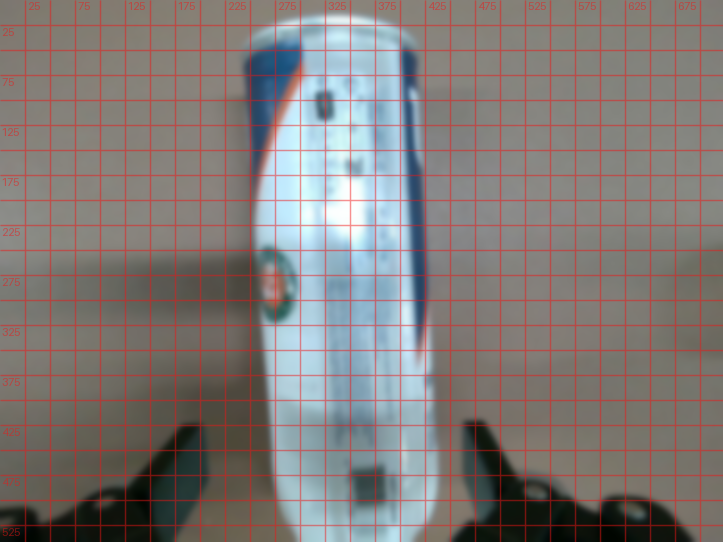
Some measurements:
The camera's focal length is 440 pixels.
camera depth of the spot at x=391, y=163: 156 millimeters.
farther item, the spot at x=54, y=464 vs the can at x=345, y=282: The spot at x=54, y=464.
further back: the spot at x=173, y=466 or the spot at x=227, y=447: The spot at x=227, y=447.
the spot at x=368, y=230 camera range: 154 millimeters.
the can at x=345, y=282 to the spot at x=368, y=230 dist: 20 millimeters.
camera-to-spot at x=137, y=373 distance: 229 millimeters.
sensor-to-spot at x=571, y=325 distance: 241 millimeters.
